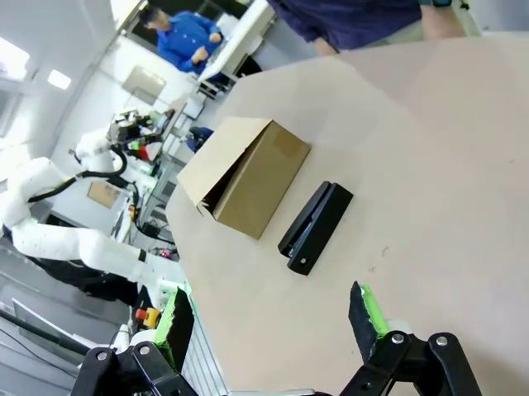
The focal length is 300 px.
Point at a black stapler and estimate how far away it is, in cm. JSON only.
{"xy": [314, 225], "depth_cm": 36.3}
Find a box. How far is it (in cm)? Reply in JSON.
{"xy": [243, 176], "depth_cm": 46.8}
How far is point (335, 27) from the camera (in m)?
0.570
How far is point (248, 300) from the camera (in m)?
0.457
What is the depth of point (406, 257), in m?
0.274
